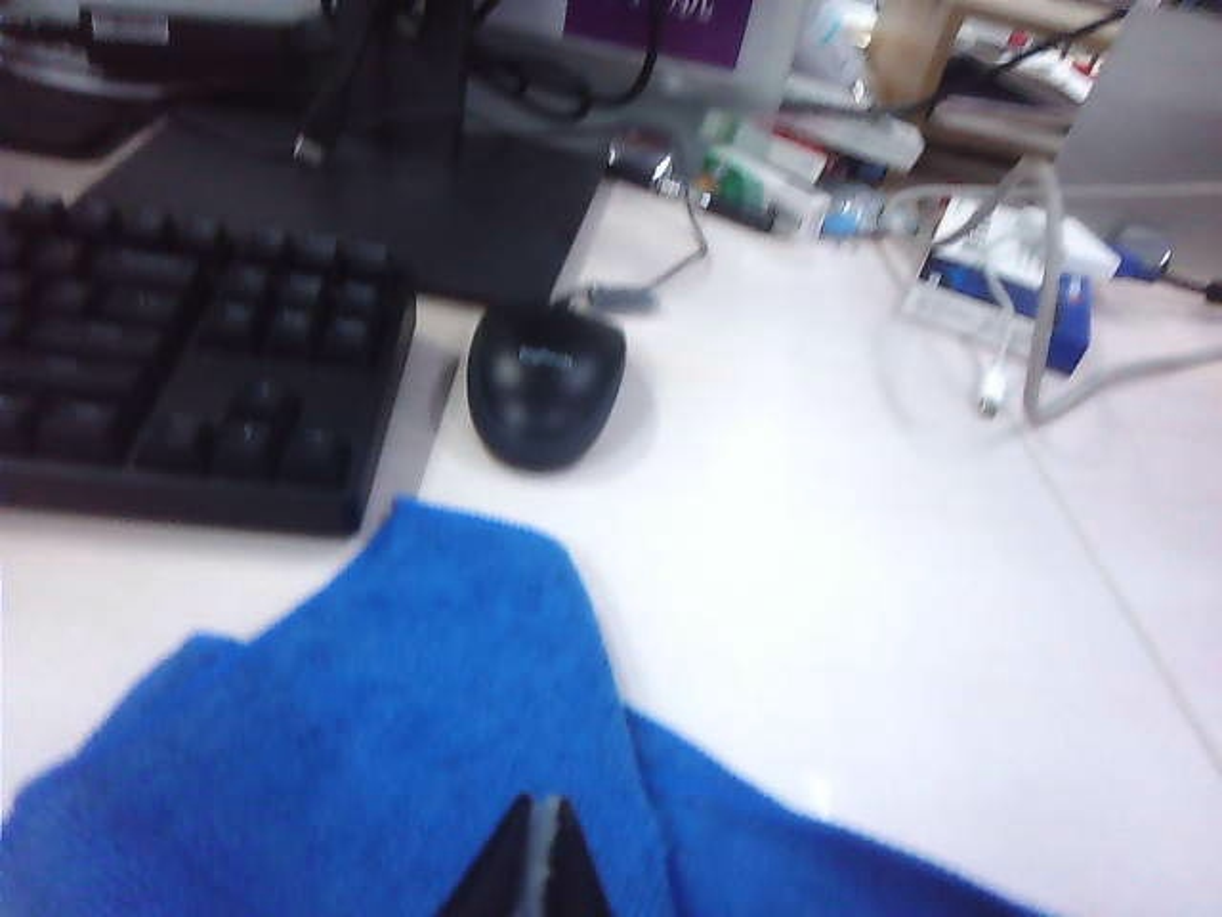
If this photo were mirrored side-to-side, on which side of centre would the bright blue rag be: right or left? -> Right
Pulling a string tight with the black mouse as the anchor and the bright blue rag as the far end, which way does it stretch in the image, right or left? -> Left
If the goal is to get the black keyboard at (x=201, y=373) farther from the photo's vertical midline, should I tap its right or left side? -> Right
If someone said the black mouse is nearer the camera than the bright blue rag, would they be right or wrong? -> Wrong
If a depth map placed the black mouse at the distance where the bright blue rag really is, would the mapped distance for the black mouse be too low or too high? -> Too low
